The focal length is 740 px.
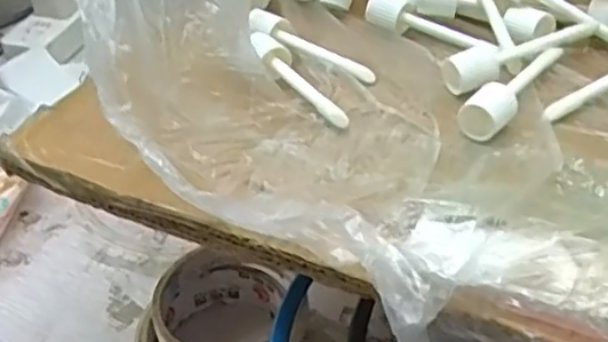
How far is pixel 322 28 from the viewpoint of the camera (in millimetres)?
399

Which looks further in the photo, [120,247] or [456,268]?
[120,247]

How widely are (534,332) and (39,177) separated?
226mm

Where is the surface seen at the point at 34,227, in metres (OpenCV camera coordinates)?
(-0.190, 0.040, 0.525)

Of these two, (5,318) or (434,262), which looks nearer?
(434,262)

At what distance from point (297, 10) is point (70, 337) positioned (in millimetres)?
234

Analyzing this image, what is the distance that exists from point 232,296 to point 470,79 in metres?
0.203

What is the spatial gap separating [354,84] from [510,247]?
0.425 feet

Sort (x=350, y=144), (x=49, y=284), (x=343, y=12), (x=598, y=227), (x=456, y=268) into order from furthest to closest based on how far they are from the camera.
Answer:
(x=49, y=284) > (x=343, y=12) > (x=350, y=144) > (x=598, y=227) > (x=456, y=268)

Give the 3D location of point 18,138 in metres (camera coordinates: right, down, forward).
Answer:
(-0.135, -0.015, 0.352)

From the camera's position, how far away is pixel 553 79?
0.345 metres

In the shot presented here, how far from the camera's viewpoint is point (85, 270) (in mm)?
487

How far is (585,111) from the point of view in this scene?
0.321 metres

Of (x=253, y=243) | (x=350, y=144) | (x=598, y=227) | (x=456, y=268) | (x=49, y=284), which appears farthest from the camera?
(x=49, y=284)

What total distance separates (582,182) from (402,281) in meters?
0.097

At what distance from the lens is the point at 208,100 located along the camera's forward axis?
1.083 ft

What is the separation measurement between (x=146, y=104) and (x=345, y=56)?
0.388ft

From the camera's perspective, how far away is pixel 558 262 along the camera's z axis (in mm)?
234

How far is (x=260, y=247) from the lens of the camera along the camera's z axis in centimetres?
28.0

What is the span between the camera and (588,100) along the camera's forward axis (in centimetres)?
32.2

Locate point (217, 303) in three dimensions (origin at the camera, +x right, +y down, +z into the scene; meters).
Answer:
(-0.053, 0.082, 0.455)

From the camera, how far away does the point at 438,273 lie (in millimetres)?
227

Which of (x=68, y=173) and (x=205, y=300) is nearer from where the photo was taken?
(x=68, y=173)
